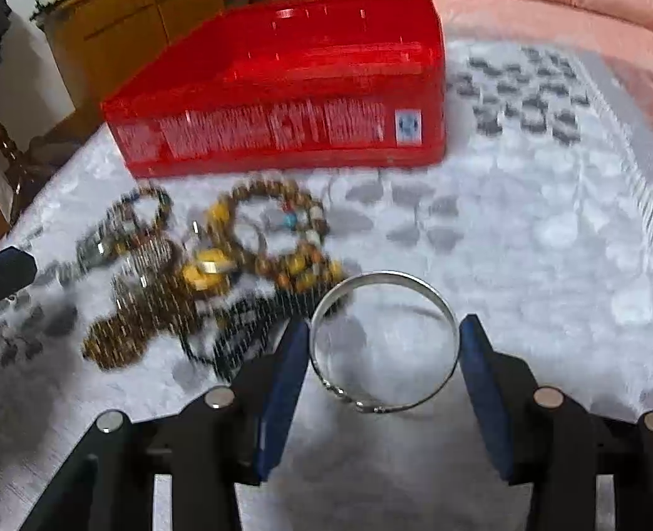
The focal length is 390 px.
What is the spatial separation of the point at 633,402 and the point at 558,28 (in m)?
0.733

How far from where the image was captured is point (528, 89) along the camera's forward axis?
0.896 ft

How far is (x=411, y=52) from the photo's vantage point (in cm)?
35.0

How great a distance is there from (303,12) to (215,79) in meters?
0.121

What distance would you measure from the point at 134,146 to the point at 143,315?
14.0 cm

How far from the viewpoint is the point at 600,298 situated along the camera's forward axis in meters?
0.148

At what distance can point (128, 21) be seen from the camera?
3.910 ft

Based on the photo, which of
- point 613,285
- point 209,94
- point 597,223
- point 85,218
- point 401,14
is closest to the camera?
point 613,285

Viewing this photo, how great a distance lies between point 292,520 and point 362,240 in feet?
0.451

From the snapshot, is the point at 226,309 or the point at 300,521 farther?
the point at 226,309

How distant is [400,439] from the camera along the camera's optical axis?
133 millimetres

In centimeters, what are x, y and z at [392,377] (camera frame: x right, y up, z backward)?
(2.6, -4.6, -15.0)

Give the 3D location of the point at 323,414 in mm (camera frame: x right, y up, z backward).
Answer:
(-2, -59, -146)

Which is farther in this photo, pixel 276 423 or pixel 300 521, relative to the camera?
pixel 300 521

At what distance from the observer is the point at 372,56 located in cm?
35.7

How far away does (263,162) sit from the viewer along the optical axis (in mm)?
244

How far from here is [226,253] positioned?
0.643ft
